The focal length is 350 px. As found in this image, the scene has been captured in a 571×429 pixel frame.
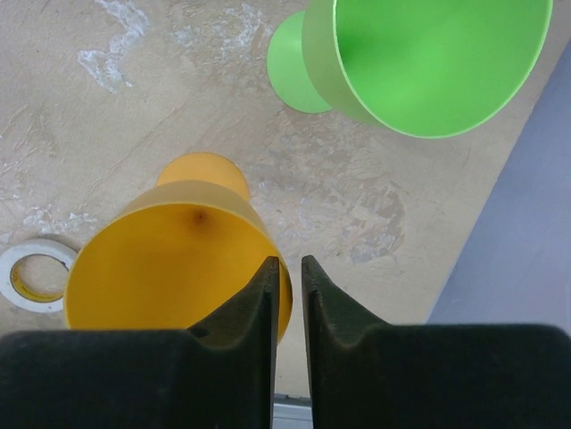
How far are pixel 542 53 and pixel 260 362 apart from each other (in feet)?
1.232

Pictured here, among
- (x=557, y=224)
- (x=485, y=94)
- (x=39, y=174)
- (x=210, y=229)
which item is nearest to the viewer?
(x=485, y=94)

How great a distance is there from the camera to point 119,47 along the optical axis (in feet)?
0.790

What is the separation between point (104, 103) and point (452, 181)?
0.997 ft

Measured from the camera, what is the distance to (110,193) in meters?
0.270

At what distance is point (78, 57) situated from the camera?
0.778ft

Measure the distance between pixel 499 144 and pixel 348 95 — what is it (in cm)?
27.4

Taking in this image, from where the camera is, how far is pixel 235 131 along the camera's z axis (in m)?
0.276

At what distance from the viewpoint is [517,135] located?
0.331 meters

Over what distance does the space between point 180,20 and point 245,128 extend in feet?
0.283

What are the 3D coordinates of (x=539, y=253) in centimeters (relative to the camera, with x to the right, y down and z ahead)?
(22.9, 3.1, 32.0)

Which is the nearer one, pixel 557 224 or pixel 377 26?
pixel 377 26

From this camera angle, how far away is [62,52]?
0.234m

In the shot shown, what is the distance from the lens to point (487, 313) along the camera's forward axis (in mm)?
350

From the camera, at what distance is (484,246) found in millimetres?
367

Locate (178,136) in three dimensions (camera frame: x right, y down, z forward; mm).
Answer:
(-86, -63, 268)

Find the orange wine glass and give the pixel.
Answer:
(169, 259)

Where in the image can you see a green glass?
[428, 54]

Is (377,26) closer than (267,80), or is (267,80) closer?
(377,26)
